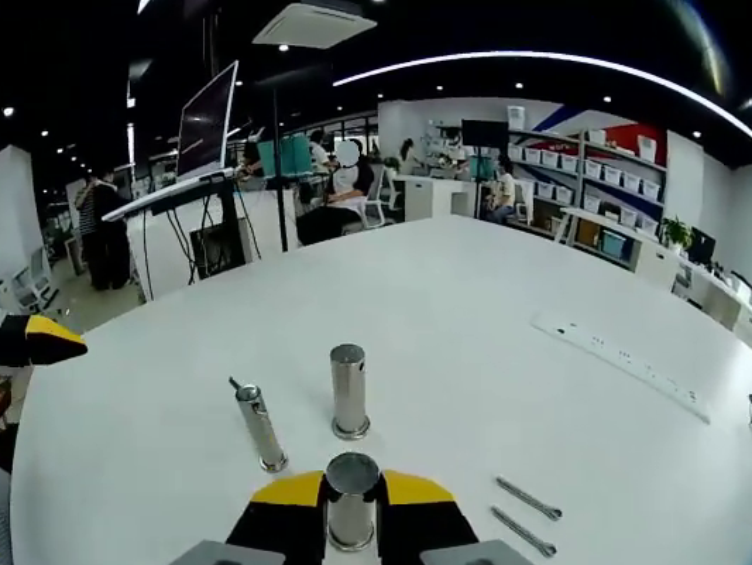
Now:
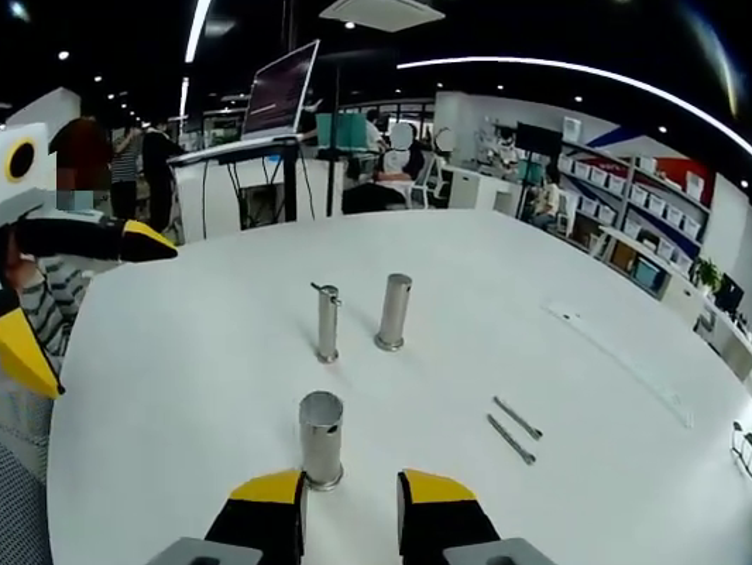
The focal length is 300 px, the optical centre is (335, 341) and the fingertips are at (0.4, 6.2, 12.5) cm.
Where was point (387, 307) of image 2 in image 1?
[339, 387]
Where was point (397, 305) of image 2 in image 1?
[352, 385]
